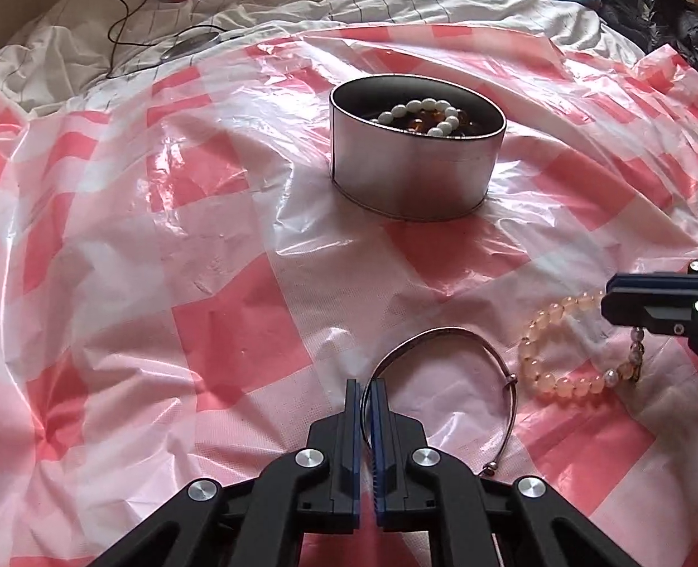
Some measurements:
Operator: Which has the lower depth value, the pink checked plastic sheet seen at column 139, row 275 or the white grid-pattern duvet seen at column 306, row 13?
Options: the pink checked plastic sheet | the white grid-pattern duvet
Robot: the pink checked plastic sheet
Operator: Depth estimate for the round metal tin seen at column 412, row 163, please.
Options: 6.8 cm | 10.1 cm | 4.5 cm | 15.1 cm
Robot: 15.1 cm
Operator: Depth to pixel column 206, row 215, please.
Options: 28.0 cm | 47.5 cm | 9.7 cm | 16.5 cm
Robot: 16.5 cm
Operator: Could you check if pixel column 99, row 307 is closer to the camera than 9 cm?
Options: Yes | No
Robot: No
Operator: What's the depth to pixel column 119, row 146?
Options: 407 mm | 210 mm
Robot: 210 mm
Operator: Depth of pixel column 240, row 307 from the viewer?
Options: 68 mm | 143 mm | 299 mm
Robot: 143 mm
